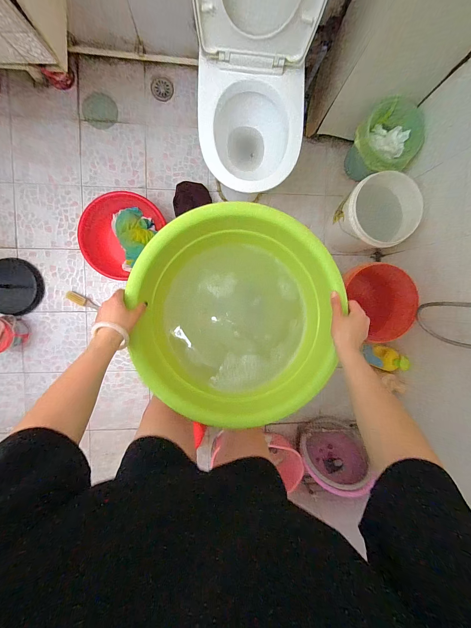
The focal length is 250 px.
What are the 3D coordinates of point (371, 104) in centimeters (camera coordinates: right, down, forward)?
(55.6, -86.0, 102.6)

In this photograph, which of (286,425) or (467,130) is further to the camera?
(286,425)

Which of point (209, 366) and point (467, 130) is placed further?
point (467, 130)

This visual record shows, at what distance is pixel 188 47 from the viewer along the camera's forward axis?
1.080 metres

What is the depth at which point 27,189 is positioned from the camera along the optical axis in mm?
1134

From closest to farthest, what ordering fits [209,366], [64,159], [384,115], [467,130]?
[209,366] < [467,130] < [384,115] < [64,159]

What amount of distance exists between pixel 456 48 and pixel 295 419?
1591mm

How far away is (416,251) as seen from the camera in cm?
110.5

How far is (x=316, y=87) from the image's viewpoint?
3.577ft

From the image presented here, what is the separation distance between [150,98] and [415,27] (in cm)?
104.7

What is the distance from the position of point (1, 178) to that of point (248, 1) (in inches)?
46.97

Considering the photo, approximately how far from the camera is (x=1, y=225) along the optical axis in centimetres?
114.3

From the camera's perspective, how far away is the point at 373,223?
120.6cm

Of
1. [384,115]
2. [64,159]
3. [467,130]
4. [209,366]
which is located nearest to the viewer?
[209,366]

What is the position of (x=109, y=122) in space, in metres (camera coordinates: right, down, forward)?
(-0.581, -0.887, 1.158)

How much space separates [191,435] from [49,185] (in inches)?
49.96

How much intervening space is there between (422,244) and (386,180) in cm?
32.8

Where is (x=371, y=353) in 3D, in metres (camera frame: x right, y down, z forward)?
(0.690, 0.198, 1.267)

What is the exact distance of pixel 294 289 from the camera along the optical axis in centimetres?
67.6

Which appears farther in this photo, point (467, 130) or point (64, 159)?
point (64, 159)

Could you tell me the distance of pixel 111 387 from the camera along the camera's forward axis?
1.238 meters

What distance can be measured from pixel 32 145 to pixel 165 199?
609mm

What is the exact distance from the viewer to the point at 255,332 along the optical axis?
2.187 ft
